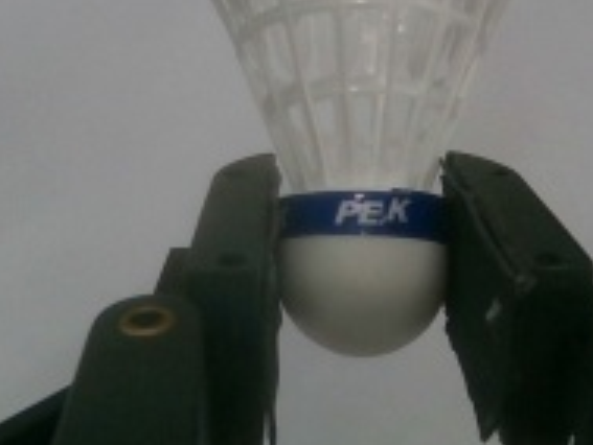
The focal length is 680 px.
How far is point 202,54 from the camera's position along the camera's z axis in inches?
10.71

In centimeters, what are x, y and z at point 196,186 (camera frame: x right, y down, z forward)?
(-3.7, -1.4, 25.0)

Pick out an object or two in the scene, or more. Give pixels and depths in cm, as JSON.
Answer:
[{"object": "white feather shuttlecock", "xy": [368, 48], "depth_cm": 8.7}]

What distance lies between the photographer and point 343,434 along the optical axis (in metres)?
0.23

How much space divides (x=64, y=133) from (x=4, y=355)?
0.261 feet

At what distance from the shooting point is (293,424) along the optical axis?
0.754 ft

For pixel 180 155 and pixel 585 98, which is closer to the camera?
pixel 180 155

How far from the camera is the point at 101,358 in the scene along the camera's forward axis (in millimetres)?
66

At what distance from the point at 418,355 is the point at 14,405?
5.37 inches

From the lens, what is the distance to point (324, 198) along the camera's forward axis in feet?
0.30

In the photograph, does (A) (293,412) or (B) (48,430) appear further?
(A) (293,412)

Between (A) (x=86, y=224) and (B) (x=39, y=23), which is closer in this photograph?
(A) (x=86, y=224)

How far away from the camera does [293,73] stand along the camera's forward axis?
89mm

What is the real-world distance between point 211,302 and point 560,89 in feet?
0.96

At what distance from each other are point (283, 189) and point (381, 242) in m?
0.02

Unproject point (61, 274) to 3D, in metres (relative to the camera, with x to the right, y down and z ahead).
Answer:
(-0.077, 0.017, 0.225)

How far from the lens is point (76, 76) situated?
25.2 cm

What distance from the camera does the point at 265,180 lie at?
0.10 metres
